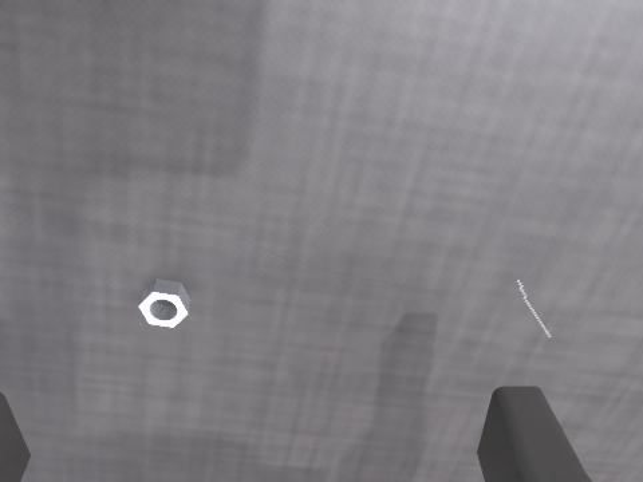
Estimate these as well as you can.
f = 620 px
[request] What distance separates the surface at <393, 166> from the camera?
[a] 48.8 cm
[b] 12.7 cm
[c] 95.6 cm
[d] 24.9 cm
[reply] [b]
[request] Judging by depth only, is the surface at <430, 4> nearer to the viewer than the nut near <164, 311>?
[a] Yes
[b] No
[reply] [a]
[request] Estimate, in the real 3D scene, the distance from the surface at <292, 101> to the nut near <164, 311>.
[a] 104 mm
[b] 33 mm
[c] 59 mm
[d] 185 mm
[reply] [c]
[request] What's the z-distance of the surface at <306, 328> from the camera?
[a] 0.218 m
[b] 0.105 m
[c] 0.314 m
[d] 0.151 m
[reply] [d]
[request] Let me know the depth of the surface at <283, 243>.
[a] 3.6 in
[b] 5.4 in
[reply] [b]
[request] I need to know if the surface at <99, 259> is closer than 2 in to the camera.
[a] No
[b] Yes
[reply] [a]
